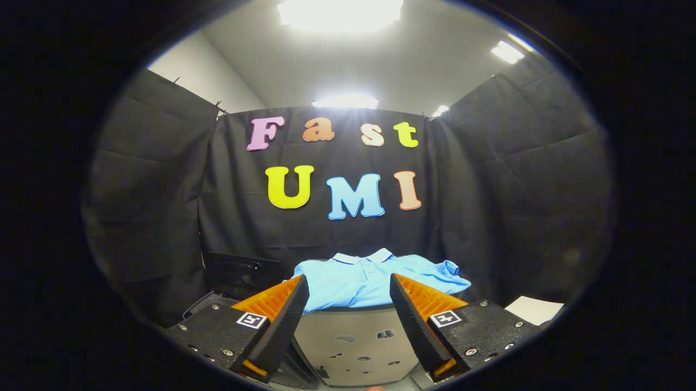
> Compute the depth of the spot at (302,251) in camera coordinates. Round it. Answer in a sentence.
The spot at (302,251) appears at a camera distance of 41 inches.
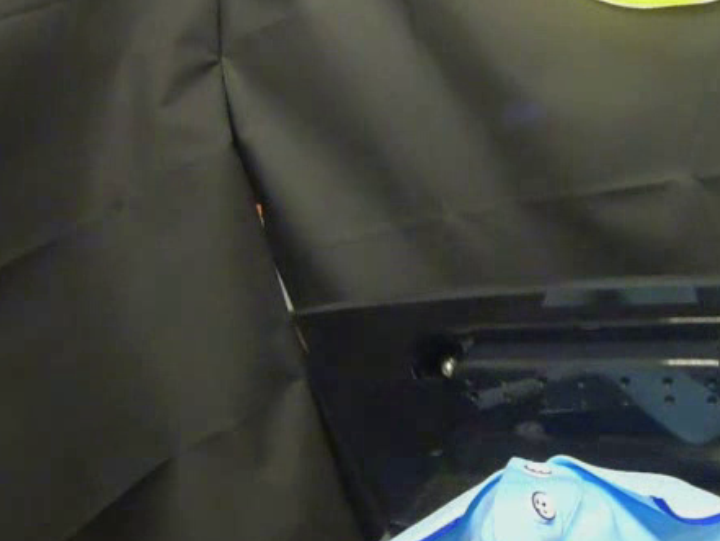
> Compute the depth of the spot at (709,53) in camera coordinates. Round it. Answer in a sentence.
The spot at (709,53) appears at a camera distance of 21 inches.
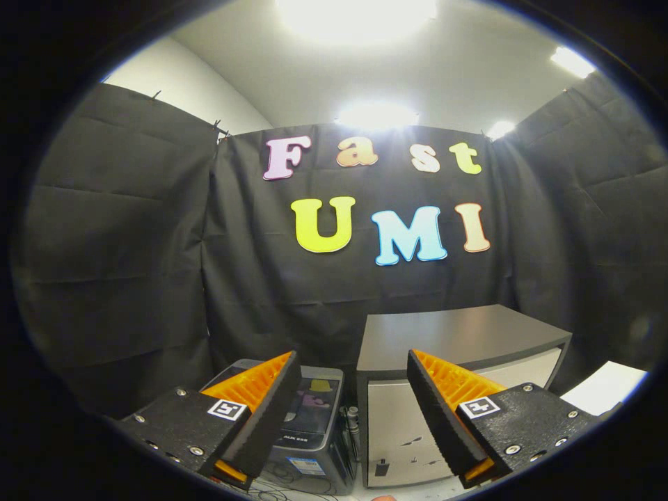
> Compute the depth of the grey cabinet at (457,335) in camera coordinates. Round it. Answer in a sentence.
The grey cabinet at (457,335) appears at a camera distance of 13 inches.
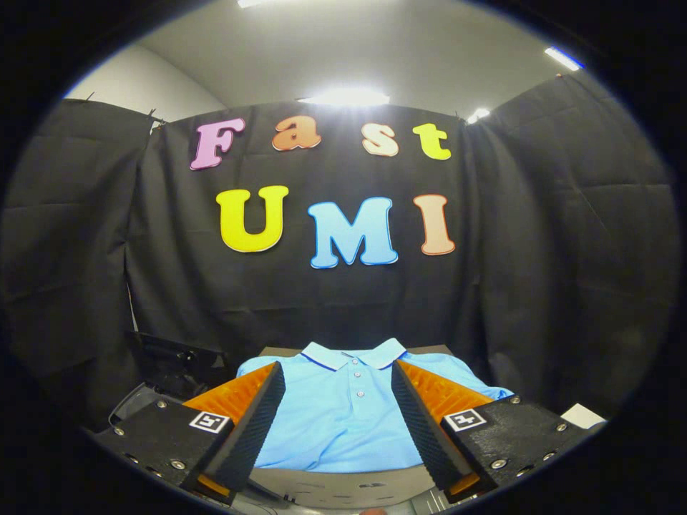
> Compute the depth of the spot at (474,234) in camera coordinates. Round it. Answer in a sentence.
The spot at (474,234) appears at a camera distance of 36 inches.
